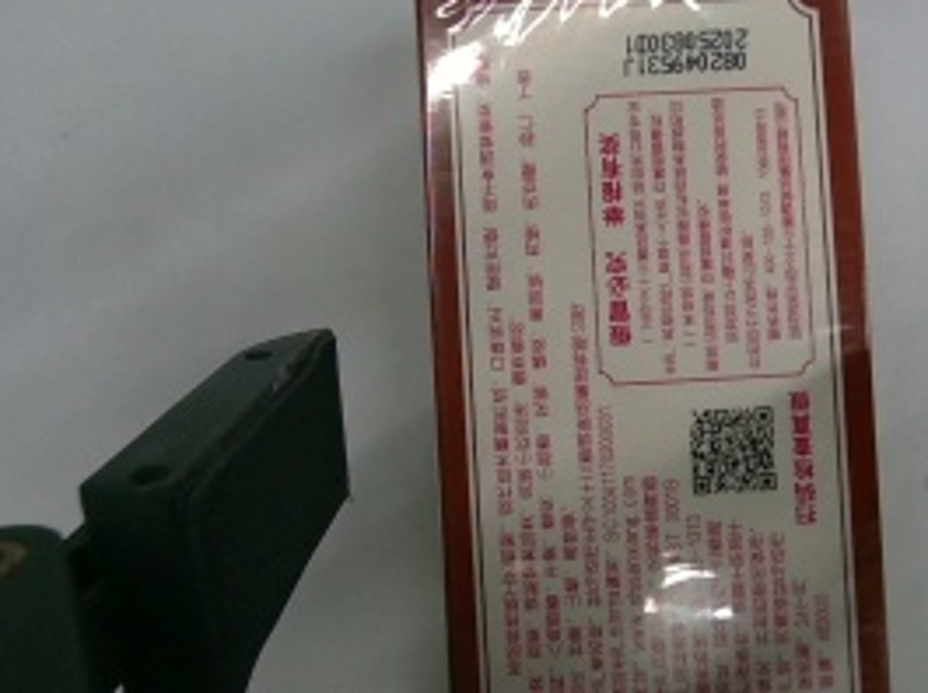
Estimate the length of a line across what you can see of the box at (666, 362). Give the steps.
Actual span: about 6.0 cm
Edges: (435, 375), (865, 351)
Span in the image = sqrt((865 - 435)^2 + (375 - 351)^2) = 431 px
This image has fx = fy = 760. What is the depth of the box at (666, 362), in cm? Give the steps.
Distance = focal length * actual span / span in the image = 760 * 6.0 / 431 = 10.6 cm
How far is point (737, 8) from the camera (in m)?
0.106
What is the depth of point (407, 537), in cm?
13.1
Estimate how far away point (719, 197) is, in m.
0.106
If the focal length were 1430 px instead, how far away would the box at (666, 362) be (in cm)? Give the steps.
Distance = focal length * actual span / span in the image = 1430 * 6.0 / 431 = 19.9 cm
